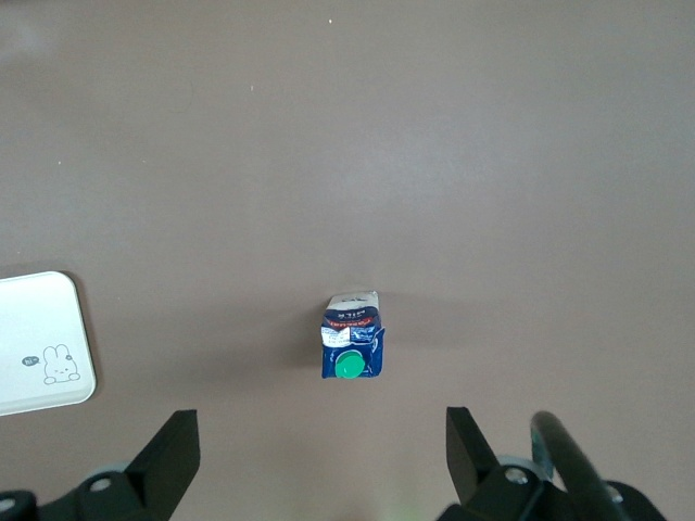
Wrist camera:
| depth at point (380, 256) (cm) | 66.3 |
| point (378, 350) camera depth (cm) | 52.5 |
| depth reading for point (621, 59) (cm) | 63.3 |
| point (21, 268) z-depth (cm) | 66.4 |
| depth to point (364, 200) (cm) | 65.4 |
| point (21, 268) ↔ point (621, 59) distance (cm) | 99.2 |
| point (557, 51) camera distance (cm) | 63.2 |
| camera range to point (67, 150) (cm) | 64.8 |
